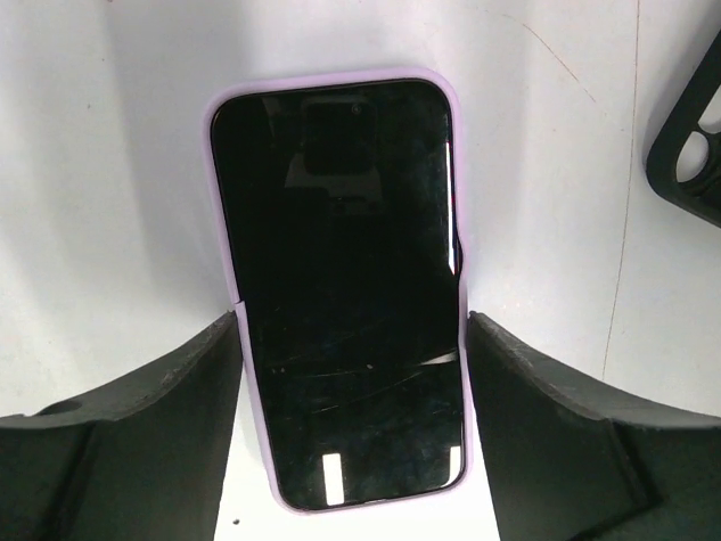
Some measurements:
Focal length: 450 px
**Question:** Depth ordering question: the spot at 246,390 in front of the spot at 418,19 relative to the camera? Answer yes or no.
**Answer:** No

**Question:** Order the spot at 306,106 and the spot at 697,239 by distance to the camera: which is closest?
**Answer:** The spot at 306,106

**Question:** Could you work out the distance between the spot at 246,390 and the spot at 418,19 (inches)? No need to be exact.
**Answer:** 5 inches

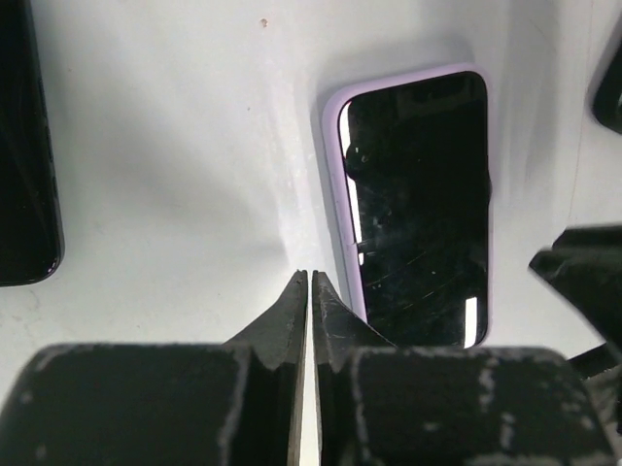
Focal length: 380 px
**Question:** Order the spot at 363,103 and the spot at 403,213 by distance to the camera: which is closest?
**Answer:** The spot at 363,103

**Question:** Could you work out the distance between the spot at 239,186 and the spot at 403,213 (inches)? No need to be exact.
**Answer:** 3 inches

